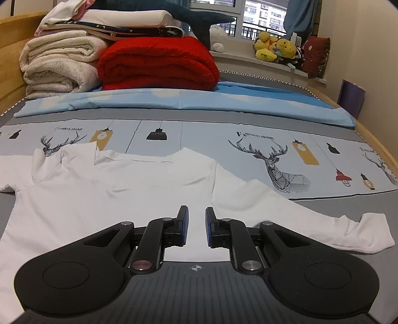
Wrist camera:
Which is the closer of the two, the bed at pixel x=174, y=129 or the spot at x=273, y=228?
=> the spot at x=273, y=228
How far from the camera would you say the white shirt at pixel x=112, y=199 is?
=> approx. 32.2 cm
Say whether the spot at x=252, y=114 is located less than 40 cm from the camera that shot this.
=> nope
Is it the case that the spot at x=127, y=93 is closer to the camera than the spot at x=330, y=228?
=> nope
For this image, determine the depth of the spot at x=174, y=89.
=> approx. 75.6 cm
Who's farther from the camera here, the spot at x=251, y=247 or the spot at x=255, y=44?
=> the spot at x=255, y=44
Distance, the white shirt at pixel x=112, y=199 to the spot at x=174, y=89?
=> approx. 59.2 cm
